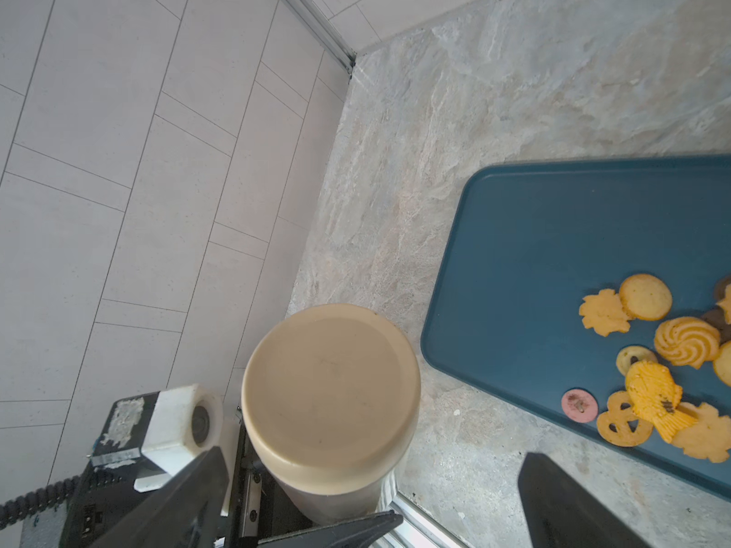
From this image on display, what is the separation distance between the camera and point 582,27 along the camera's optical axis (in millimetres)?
400

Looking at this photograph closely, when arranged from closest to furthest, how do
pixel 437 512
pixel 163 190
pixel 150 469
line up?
pixel 150 469
pixel 437 512
pixel 163 190

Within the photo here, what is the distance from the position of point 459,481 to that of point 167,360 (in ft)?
1.811

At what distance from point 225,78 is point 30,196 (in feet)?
1.138

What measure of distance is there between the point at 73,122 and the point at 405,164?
0.500 metres

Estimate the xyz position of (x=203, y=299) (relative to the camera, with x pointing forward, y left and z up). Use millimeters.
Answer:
(622, 324, -50)

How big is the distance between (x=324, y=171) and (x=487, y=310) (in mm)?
533

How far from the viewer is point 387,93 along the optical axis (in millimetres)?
619

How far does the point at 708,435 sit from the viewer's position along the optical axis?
241 millimetres

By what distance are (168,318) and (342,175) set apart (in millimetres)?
427

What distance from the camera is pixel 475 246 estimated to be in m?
0.424

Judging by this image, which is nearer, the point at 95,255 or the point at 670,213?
the point at 670,213

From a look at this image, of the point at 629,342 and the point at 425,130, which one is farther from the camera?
the point at 425,130

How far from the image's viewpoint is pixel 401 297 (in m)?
0.488

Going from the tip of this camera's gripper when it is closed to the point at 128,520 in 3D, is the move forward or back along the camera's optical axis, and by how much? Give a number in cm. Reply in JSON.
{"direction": "back", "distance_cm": 2.8}

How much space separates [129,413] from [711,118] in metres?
0.524

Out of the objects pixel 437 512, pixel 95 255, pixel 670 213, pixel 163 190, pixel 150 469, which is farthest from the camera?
pixel 163 190

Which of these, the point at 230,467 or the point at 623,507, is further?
the point at 623,507

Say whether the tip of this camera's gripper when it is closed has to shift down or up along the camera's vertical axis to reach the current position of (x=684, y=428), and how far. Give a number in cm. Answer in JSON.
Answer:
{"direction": "down", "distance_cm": 6.4}

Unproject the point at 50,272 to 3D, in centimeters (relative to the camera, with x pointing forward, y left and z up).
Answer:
(46.7, 46.9, 0.1)

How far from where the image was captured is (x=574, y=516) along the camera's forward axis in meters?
0.066

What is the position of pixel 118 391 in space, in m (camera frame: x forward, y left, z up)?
(0.544, 0.438, -0.194)

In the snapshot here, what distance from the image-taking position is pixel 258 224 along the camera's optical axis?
2.216 ft

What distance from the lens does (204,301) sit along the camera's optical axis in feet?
2.042

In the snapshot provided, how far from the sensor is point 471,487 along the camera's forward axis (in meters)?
0.362

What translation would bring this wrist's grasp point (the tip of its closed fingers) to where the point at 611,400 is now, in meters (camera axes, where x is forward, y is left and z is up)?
(0.197, -0.238, -0.059)

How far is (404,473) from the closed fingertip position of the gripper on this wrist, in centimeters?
39.3
